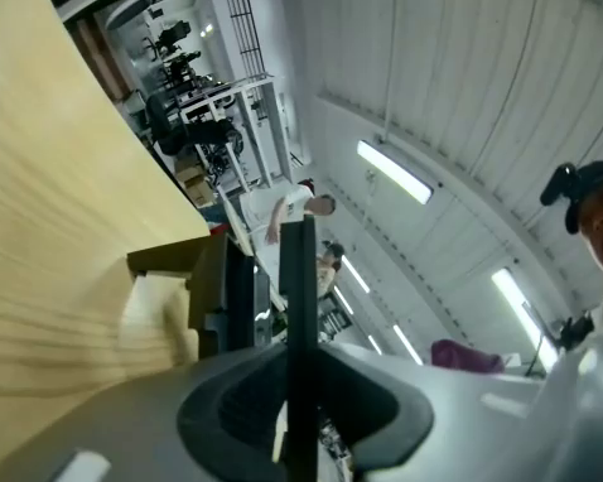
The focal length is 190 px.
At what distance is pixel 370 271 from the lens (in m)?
4.360

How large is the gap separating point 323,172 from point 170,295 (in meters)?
4.375

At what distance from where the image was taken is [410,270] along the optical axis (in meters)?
2.923

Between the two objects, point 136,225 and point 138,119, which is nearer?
point 136,225

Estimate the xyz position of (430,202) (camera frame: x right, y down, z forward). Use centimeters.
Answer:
(156.3, -48.3, 207.0)

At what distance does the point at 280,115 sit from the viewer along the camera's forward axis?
238.0 centimetres

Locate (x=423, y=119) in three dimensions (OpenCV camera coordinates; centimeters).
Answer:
(126.1, -127.8, 163.4)

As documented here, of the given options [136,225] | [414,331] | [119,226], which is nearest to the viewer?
[119,226]

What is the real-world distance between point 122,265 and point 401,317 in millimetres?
4726

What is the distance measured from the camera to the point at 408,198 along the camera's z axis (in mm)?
2396

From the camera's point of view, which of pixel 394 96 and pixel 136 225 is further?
pixel 394 96

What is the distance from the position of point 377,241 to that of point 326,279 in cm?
198.6

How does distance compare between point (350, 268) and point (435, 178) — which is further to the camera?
point (350, 268)

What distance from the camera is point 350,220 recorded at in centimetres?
409.1

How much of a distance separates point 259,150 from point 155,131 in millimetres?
1500

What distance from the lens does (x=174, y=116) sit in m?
1.660

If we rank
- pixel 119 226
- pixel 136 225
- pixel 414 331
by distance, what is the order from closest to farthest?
pixel 119 226, pixel 136 225, pixel 414 331

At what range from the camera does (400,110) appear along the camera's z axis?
1816 mm

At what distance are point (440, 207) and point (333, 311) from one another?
14.089 ft

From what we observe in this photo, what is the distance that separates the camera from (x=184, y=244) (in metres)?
0.127

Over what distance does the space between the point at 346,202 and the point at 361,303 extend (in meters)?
3.016

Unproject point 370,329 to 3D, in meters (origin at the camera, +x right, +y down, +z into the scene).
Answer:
(1.894, 2.405, 4.733)

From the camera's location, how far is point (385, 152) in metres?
2.348
